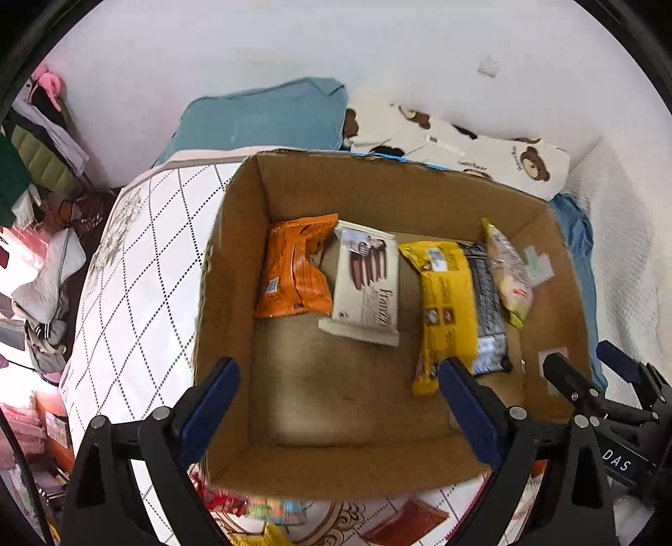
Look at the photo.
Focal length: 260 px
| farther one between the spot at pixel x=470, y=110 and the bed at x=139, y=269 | The spot at pixel x=470, y=110. |
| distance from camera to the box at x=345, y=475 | 14.4 cm. |
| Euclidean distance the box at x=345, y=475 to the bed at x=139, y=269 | 30.7 cm. |
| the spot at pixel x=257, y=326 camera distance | 23.5 cm. |
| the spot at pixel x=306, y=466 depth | 15.7 cm. |
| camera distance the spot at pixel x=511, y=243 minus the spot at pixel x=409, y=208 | 3.8 cm. |
